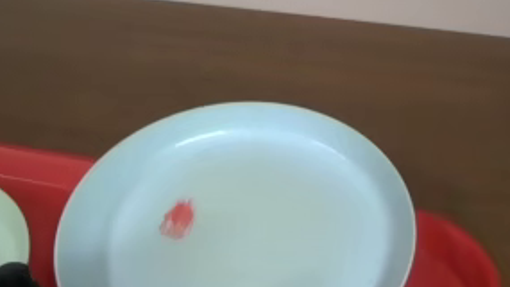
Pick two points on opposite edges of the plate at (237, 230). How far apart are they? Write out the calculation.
Actual size ≈ 18.5 cm
Opposite edges: (56, 245), (414, 245)
Size in pixels = 414 - 56 = 358 px
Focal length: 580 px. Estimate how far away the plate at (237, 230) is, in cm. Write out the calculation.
Distance from the camera = focal length × actual size / size in pixels = 580 × 18.5 / 358 = 30.0 cm
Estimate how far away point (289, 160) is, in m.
0.370
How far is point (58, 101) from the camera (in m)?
0.459
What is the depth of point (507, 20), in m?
0.609
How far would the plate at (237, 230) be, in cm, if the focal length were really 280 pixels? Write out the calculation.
Distance from the camera = focal length × actual size / size in pixels = 280 × 18.5 / 358 = 14.5 cm
